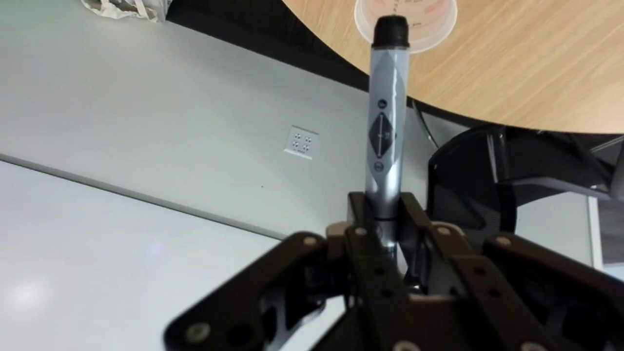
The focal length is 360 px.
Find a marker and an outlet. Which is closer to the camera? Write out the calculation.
Marker: at (388, 117), depth ~ 14.6 cm
Outlet: at (301, 143), depth ~ 139.2 cm
Depths: 14.6 < 139.2
Answer: marker
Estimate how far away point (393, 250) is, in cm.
15.9
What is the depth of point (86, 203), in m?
1.17
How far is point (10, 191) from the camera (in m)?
1.12
